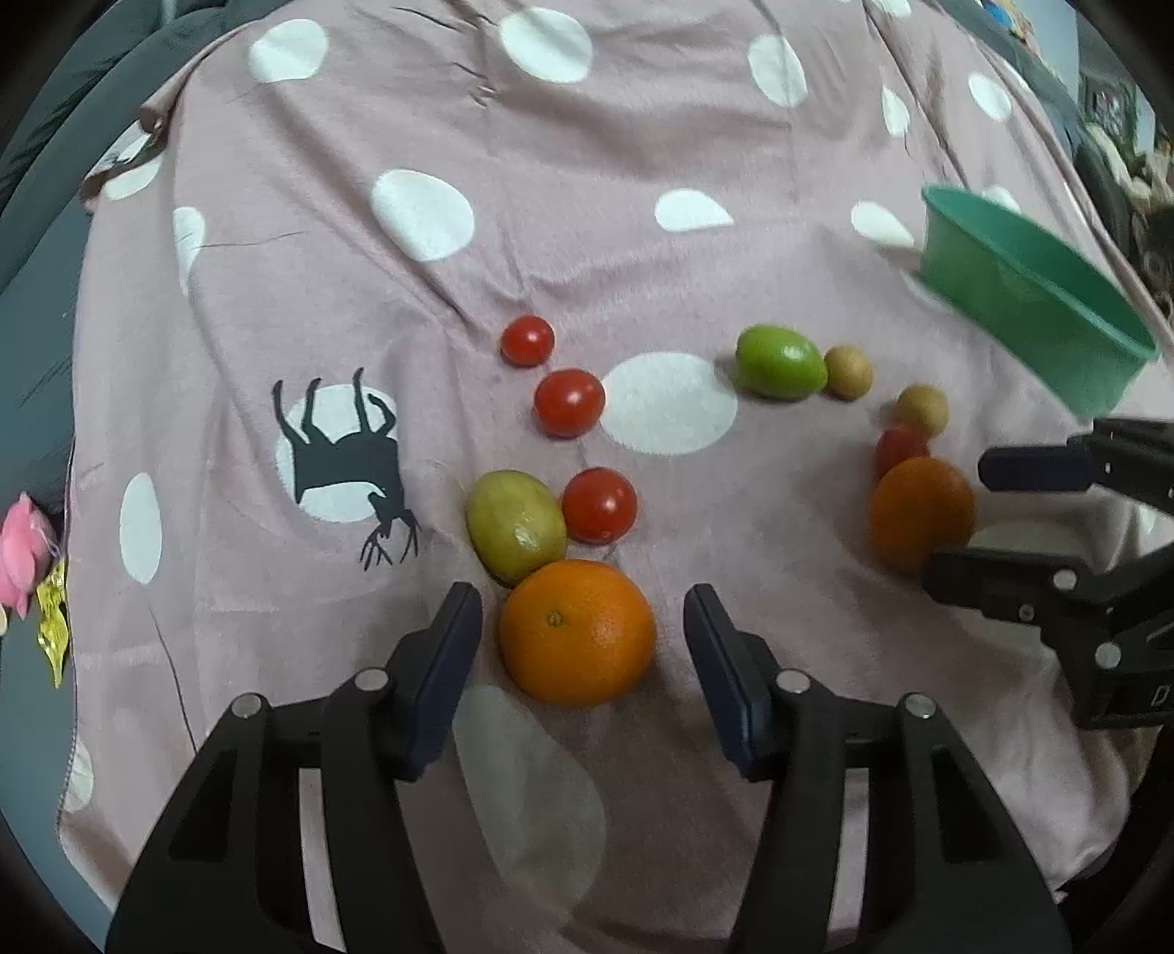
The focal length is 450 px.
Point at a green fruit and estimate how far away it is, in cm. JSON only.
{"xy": [515, 525], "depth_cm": 14.7}
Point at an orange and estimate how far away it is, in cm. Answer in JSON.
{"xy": [577, 627], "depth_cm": 11.5}
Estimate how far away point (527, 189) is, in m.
0.255
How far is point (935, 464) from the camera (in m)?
0.123
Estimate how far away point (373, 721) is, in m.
0.065
